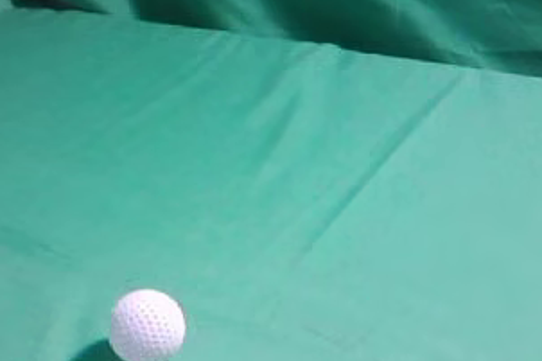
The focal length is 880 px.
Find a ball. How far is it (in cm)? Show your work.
Pixel: (148, 324)
Endpoints: (112, 328), (185, 328)
Apparent span = 185 − 112 = 73 px
Actual span ≈ 3.8 cm
Distance = focal length × actual span ÷ apparent span = 880 × 3.8 ÷ 73 = 45.8 cm
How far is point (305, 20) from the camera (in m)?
0.834
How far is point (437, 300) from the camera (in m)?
0.489
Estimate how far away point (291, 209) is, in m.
0.583
